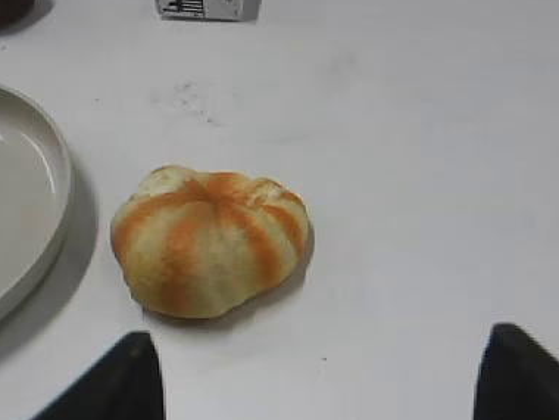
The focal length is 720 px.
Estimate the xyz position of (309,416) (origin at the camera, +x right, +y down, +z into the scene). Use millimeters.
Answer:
(15, 102, 354)

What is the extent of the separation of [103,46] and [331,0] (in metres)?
0.178

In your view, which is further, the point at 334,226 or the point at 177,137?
the point at 177,137

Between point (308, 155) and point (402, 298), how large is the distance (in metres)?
0.125

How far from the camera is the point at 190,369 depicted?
1.238ft

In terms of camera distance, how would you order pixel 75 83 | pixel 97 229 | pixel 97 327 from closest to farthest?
1. pixel 97 327
2. pixel 97 229
3. pixel 75 83

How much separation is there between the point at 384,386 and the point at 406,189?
0.134 m

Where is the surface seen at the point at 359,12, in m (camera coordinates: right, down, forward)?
(0.062, -0.152, 0.561)

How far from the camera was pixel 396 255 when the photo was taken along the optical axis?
1.339 feet

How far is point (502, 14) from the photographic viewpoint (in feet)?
1.789

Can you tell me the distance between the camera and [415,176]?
0.447 meters

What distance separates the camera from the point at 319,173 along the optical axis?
457mm

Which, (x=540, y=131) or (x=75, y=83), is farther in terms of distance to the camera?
(x=75, y=83)

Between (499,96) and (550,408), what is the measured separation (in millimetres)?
425

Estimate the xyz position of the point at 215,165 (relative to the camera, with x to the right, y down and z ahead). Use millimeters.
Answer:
(-41, -28, 471)

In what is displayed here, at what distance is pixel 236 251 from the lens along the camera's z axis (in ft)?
1.200

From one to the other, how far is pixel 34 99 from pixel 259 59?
0.528 feet

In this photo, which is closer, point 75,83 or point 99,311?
point 99,311

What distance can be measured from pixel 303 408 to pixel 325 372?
0.89 inches

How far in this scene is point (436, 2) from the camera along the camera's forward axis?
0.561 metres

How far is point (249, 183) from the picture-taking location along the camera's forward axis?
1.321ft

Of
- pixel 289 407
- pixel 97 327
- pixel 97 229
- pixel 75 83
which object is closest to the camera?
pixel 289 407

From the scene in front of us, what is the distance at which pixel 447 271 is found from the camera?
398 mm
